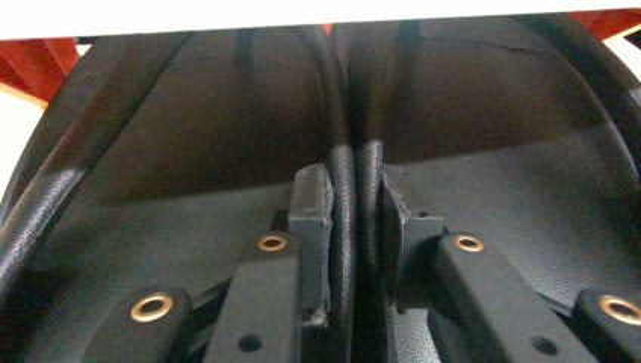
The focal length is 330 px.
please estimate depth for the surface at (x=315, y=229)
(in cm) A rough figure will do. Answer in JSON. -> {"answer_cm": 8}
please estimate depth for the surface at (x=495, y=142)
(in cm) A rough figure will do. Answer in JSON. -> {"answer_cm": 16}
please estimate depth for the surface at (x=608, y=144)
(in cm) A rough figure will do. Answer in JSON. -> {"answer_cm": 16}
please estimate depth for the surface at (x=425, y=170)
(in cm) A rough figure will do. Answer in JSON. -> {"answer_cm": 15}
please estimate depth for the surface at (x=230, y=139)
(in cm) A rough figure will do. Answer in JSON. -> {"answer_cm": 16}
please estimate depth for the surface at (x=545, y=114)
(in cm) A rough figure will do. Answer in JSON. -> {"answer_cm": 17}
